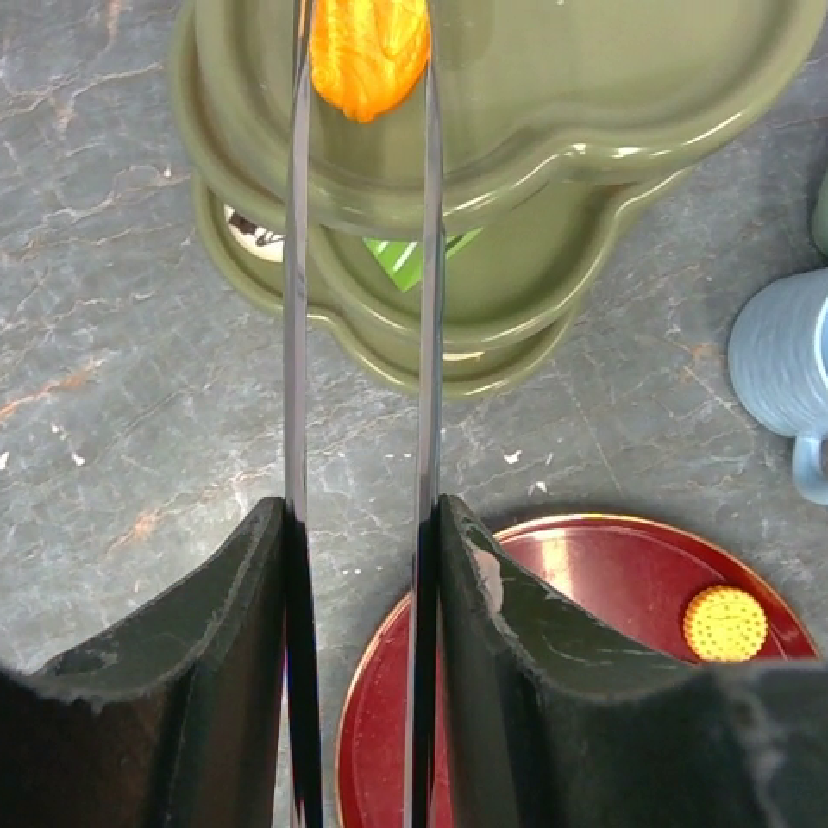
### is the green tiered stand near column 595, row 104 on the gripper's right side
yes

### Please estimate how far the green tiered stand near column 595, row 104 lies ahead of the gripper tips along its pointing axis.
4.7 inches

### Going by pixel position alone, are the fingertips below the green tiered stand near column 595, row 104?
yes

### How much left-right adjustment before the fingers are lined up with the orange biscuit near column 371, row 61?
0.1 inches to the right

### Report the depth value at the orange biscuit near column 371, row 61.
8.0 inches

